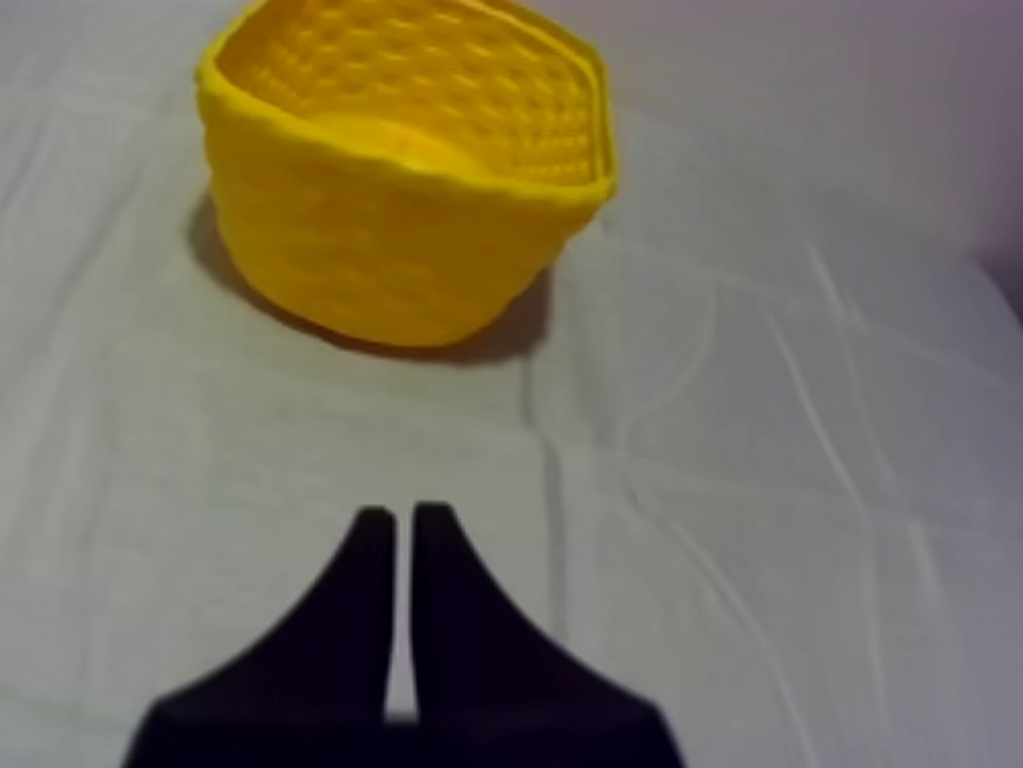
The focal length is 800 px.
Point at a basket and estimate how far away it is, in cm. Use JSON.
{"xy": [411, 166], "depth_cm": 27.2}
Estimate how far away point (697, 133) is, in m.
0.625
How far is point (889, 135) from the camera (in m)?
0.619
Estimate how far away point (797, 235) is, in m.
0.565
